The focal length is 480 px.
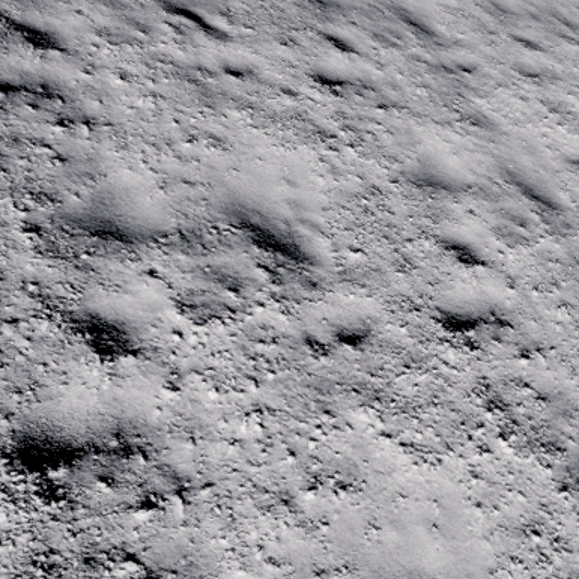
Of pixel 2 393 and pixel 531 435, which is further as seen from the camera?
pixel 531 435

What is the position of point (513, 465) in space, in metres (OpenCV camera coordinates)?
(2.32, 1.81, 4.74)

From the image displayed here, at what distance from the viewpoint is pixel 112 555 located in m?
3.91

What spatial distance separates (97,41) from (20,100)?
4.66 ft

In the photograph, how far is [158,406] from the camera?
4478 mm

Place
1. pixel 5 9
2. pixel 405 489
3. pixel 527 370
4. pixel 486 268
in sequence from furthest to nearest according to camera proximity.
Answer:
1. pixel 5 9
2. pixel 486 268
3. pixel 527 370
4. pixel 405 489

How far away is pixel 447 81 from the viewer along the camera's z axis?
769cm

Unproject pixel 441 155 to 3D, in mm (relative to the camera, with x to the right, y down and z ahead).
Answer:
(2266, -1985, 6763)

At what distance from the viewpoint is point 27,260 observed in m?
4.87

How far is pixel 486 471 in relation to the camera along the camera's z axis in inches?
184

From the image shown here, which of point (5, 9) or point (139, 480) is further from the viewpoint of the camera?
point (5, 9)

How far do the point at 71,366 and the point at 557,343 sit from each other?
5.24m

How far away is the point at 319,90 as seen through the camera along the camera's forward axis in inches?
272

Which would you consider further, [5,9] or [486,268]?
[5,9]

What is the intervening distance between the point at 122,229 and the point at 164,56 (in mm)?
2847

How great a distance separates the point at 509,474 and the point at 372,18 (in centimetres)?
759

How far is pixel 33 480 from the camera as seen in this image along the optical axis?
405cm

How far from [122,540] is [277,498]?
1.19 meters

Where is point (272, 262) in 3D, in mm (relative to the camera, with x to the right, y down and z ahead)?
(-142, -309, 5373)

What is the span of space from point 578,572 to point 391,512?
1.95m

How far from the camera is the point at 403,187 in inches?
248

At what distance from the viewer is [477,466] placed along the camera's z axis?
4678 millimetres

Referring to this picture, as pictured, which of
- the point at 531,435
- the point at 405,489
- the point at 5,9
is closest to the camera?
the point at 405,489
